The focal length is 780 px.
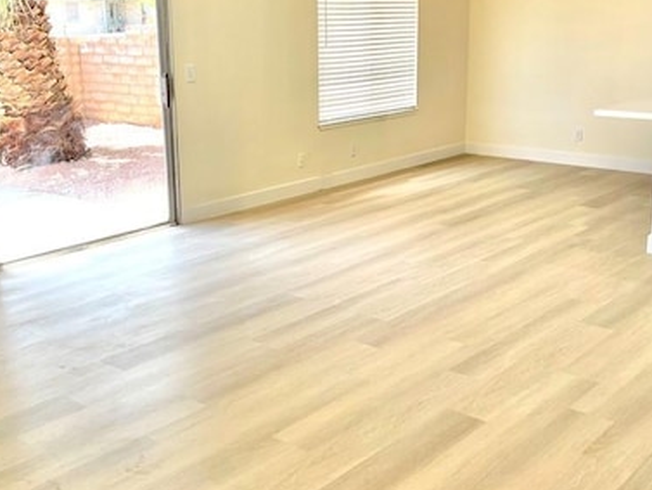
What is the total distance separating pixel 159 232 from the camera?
5749 millimetres

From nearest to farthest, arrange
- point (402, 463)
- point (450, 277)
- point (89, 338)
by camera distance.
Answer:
point (402, 463) → point (89, 338) → point (450, 277)

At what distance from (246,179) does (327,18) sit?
1.68 meters

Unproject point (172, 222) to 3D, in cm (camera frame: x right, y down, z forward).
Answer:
(-119, -18, 595)

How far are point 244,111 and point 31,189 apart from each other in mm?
1870

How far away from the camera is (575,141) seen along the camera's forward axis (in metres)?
8.07

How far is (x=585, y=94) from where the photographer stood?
789cm

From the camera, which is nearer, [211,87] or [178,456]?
[178,456]

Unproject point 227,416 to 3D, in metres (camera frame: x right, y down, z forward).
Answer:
(-0.39, 0.67, 3.10)

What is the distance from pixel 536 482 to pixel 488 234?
10.2 feet

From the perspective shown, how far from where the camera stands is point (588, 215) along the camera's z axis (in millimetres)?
6138

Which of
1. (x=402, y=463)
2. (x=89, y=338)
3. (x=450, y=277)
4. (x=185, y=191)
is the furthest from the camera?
(x=185, y=191)

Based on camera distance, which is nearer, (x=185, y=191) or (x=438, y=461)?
(x=438, y=461)

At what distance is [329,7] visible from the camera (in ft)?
22.4

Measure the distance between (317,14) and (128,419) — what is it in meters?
4.59

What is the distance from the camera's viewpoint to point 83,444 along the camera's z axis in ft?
9.53

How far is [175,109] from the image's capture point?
5.72m

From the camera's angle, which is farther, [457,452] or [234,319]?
[234,319]

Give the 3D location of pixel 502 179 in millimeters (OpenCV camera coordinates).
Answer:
(1697, -638, 7493)

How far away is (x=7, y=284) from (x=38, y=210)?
75 centimetres

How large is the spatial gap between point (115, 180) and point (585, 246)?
11.0 feet

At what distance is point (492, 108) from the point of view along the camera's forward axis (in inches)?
338

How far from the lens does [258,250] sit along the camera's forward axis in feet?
17.4
